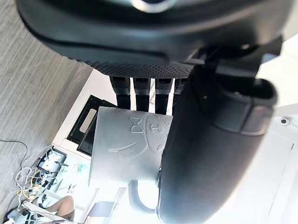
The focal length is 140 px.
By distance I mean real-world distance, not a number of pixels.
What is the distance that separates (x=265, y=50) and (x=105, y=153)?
0.10 meters

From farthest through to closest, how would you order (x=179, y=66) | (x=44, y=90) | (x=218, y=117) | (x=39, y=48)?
(x=44, y=90), (x=39, y=48), (x=179, y=66), (x=218, y=117)

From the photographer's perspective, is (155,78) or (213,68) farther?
(155,78)

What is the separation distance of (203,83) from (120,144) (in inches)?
3.17

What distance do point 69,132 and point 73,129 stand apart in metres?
0.06

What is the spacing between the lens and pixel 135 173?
102mm

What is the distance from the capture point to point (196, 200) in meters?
0.06

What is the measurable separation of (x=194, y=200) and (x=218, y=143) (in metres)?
0.03

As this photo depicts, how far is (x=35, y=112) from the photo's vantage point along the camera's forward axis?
111.1cm

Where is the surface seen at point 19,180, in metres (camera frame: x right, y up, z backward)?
(-1.264, -0.572, -1.256)

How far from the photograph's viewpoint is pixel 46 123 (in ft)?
4.26

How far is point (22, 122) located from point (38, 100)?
19.4 centimetres

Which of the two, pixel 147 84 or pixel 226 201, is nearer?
pixel 226 201

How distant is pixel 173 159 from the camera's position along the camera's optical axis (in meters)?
0.06

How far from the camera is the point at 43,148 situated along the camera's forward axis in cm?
142.7

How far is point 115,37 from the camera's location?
4.5 centimetres

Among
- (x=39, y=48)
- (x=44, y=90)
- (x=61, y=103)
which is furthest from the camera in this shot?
(x=61, y=103)

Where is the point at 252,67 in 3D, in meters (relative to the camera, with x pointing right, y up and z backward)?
(0.032, 0.017, -0.046)

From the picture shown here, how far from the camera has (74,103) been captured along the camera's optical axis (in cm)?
158.1

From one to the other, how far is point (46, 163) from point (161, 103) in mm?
1916

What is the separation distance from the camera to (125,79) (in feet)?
0.38

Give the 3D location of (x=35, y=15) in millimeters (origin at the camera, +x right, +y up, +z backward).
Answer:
(-37, 32, -42)
